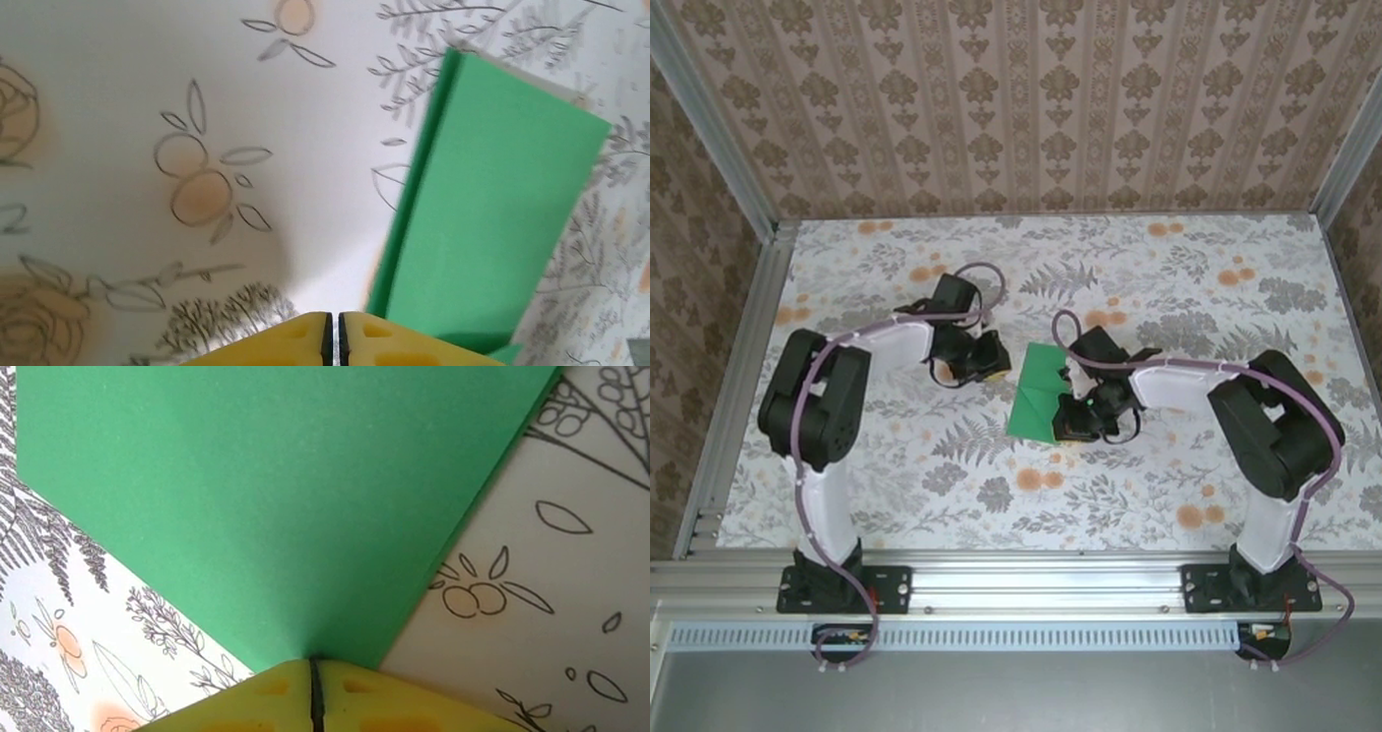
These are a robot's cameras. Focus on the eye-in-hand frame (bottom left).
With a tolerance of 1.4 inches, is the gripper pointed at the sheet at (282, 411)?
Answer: no
